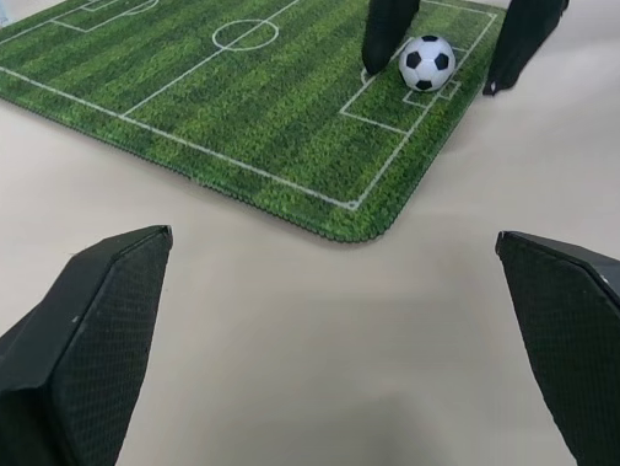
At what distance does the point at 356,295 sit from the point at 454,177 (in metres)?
0.061

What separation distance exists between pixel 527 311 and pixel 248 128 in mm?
122

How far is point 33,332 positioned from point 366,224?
0.101 metres

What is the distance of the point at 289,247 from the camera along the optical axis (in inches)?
5.73

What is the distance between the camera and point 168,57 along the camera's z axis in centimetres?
22.1

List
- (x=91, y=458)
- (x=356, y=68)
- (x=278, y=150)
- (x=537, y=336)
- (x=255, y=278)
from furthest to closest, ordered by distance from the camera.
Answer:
(x=356, y=68) → (x=278, y=150) → (x=255, y=278) → (x=537, y=336) → (x=91, y=458)

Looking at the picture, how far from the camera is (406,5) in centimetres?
20.5

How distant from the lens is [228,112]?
0.618 ft

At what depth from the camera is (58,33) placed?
23.9 centimetres

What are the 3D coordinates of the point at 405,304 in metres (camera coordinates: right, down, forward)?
(0.025, 0.019, 0.128)

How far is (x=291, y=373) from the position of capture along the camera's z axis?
116 mm

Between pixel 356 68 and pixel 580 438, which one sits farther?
pixel 356 68

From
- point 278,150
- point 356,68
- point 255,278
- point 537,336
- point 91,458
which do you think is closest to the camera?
point 91,458

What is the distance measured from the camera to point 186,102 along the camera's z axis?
194 mm

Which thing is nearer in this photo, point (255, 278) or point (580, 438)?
point (580, 438)

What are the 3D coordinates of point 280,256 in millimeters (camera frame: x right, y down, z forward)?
(-9, 7, 143)

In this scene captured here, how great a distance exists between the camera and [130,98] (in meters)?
0.196

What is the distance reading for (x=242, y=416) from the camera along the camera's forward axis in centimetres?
10.8

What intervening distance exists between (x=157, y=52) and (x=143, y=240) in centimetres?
16.6

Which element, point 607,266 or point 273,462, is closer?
point 607,266

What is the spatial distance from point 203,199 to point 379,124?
7.2 centimetres

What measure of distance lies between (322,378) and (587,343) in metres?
0.059

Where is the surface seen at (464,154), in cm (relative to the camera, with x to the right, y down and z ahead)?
(5.5, -2.8, 17.4)
